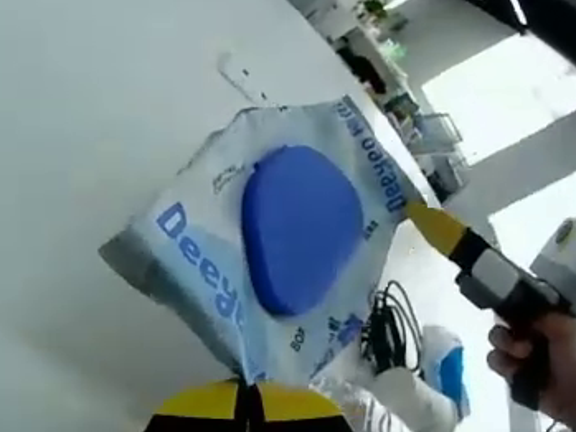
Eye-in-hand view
Q: So how far away from us is pixel (502,345) in this picture in centimetres? Leave out the unit.
A: 22.4
Q: Which object lies further away from the lens, pixel (514,203) or pixel (403,356)?
A: pixel (514,203)
Q: depth from camera for pixel (495,117)
[centimetres] Leave out the unit.
A: 266.2
Q: Which object has the greater depth, pixel (512,234) or pixel (68,150)?
A: pixel (512,234)
